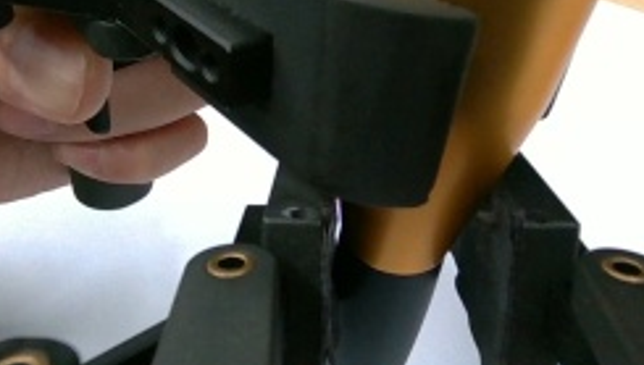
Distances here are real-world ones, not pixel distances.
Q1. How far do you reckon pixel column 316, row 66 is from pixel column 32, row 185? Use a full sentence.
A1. Going straight from pixel column 316, row 66 to pixel column 32, row 185 covers 145 mm.

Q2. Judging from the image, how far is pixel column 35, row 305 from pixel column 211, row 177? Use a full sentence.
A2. Taking depth into account, pixel column 35, row 305 and pixel column 211, row 177 are 117 mm apart.

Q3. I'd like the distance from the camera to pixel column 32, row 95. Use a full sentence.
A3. The camera sees pixel column 32, row 95 at a depth of 102 mm.

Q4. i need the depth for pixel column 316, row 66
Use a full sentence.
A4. Judging by eye, pixel column 316, row 66 is 56 mm from the camera.

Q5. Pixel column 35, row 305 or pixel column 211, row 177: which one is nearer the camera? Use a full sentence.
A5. Of pixel column 35, row 305 and pixel column 211, row 177, the lower depth value goes to pixel column 35, row 305.

